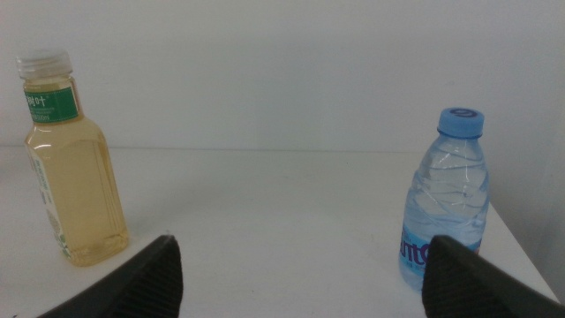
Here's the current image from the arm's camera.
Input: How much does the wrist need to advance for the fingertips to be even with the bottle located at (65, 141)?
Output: 22.5 centimetres
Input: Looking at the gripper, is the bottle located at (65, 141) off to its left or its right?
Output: left
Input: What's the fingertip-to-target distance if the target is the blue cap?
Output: 22.0 centimetres
